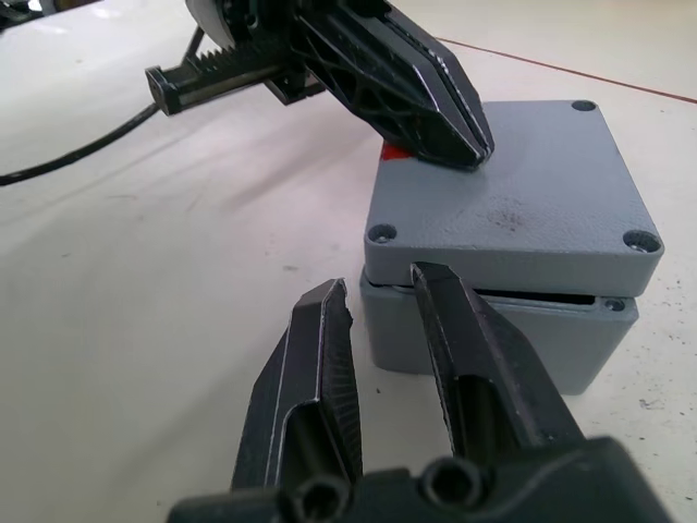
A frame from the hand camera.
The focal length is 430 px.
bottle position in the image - not visible
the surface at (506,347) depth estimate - 7.2 cm
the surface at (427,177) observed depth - 12.4 cm
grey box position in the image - (561,339)
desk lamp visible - no
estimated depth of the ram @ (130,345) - no ram in view
